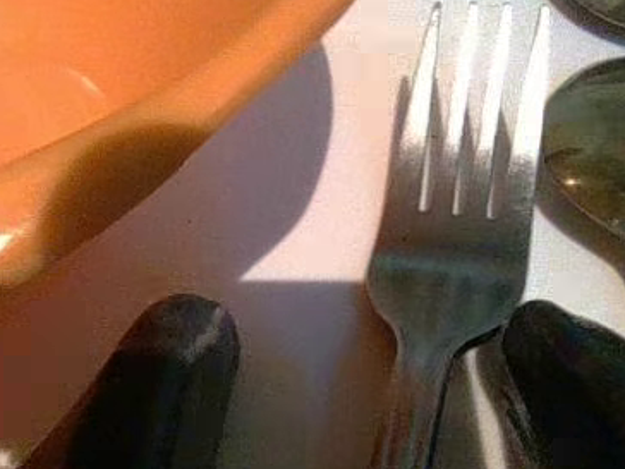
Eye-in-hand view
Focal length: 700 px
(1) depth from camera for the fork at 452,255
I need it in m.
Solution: 0.114 m
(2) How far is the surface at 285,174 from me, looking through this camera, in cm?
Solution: 13.4 cm
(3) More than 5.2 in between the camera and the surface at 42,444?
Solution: Nope
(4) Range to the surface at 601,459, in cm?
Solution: 7.4 cm
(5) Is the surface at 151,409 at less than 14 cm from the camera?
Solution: Yep
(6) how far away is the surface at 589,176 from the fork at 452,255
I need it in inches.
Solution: 1.2 in
